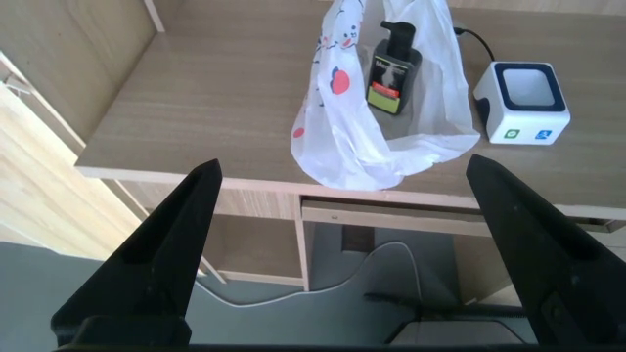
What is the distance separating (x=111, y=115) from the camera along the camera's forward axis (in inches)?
20.22

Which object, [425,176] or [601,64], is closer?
[425,176]

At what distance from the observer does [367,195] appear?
1.556 ft

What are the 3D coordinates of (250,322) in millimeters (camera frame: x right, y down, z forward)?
(-184, 425, 1011)

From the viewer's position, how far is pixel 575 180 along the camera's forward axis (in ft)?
1.48

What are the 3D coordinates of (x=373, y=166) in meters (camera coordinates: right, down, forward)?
(0.070, -0.020, 0.366)

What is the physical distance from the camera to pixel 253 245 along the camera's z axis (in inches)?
40.09

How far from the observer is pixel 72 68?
0.48 m

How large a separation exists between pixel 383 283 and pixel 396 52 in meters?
0.81

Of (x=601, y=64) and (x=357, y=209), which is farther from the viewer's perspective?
(x=601, y=64)

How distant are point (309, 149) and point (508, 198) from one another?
0.32 meters

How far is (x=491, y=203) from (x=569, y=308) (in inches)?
1.60

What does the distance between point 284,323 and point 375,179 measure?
782 millimetres

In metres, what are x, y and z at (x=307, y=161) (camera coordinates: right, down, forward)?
(-0.004, -0.028, 0.410)

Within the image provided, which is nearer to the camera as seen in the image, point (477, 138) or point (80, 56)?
point (477, 138)

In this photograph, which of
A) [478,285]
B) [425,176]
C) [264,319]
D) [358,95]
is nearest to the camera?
[358,95]

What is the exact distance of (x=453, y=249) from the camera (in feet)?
3.70

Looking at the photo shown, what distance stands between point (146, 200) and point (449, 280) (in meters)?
0.94

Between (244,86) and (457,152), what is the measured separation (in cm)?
35.3

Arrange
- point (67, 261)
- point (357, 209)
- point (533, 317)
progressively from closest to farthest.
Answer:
point (533, 317) → point (357, 209) → point (67, 261)

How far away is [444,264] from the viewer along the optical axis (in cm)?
109.9

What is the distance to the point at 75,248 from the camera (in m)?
0.98

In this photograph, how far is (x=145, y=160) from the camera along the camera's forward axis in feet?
1.52
